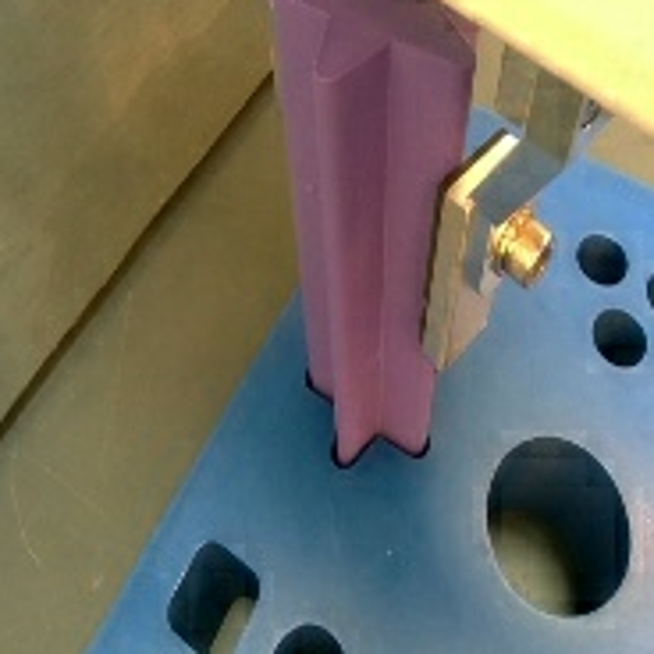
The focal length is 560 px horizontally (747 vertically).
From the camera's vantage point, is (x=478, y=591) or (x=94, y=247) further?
(x=94, y=247)

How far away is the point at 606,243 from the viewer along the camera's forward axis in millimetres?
201

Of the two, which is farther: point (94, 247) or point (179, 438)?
point (94, 247)

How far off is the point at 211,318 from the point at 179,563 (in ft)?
0.405

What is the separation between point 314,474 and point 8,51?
20.0 cm

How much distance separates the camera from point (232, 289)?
0.898ft

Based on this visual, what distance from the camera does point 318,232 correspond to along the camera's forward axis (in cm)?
13.0

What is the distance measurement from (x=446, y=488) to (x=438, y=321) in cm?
4.7

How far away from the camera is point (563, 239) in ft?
0.657

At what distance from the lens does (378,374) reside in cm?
15.2

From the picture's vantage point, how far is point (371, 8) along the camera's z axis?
107 millimetres

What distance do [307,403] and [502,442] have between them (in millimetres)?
61

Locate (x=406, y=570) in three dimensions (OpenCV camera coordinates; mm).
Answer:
(22, 50, 149)

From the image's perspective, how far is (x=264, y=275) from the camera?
276 mm

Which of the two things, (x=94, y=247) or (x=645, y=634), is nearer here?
(x=645, y=634)

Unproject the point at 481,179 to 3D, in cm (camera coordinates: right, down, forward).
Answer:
(3.1, -2.2, 11.2)

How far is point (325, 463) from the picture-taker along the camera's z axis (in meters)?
0.166

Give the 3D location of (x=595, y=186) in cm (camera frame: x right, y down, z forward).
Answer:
(10.2, -4.0, 21.1)

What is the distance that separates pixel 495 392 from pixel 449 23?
9.5cm

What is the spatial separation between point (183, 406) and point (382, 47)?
175 mm

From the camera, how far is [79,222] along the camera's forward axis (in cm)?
26.5

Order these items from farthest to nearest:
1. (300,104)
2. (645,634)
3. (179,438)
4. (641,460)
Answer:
(179,438) > (641,460) > (645,634) > (300,104)

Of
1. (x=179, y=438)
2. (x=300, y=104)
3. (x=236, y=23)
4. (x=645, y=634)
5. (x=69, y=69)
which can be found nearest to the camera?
(x=300, y=104)
